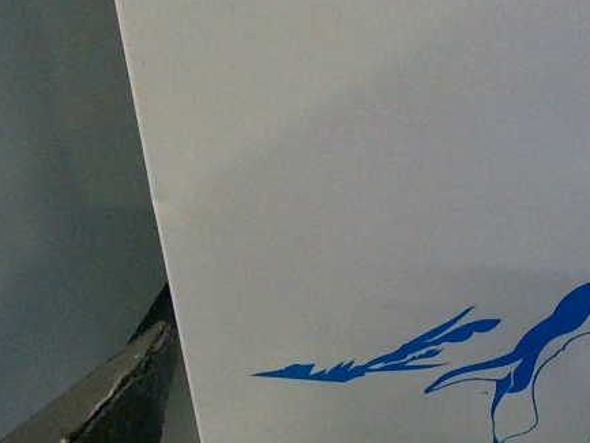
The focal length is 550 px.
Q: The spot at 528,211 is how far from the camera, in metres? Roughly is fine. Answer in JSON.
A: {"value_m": 0.19}
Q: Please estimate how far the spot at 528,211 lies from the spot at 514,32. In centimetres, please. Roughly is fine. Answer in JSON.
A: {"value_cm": 6}
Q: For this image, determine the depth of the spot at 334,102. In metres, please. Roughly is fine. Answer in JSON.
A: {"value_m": 0.18}
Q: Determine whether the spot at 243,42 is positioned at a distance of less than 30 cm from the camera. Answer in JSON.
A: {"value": true}
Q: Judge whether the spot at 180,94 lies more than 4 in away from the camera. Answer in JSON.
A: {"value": true}
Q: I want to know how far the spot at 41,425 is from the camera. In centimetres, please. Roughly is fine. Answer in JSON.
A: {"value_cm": 7}
